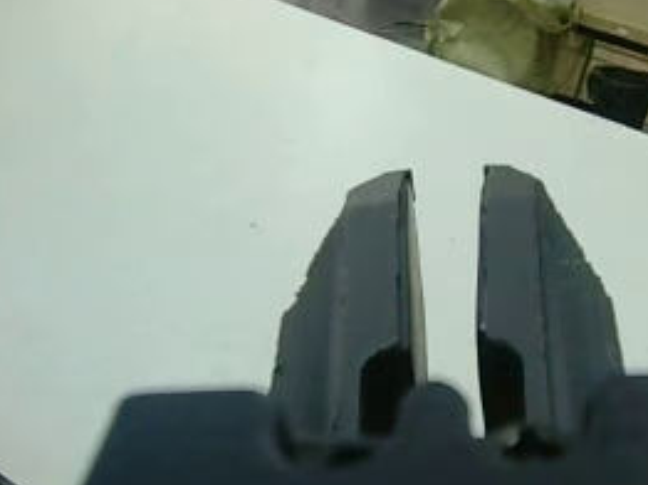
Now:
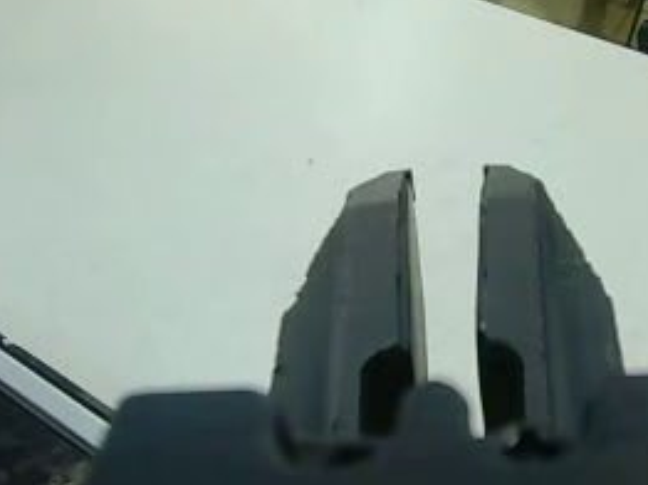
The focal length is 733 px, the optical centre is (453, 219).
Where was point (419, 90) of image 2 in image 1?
[366, 148]
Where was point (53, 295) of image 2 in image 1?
out of view
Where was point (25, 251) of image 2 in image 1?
out of view
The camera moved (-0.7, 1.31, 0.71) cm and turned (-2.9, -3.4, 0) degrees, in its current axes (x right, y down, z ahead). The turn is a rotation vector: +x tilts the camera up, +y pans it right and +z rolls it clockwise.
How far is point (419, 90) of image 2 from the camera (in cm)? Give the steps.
In image 1: (366, 148)
Lens distortion: small
With the camera's turn undone = (366, 148) rotated by (2.9, 3.4, 0) degrees = (409, 111)
Parallax in y = 111 - 90 = 21 px
Pixels from centre = 111 - 219 = -108 px
Depth = (focal length × move down - pixels from centre × move ahead) / parallax = (733 × 1.31 - (-108) × 0.71) / 21 = (960.23 - (-76.68)) / 21 = 1036.91 / 21 = 49.4 cm
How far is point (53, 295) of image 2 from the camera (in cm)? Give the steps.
In image 1: out of view, so can't triangulate
Depth ≈ 27.1 cm
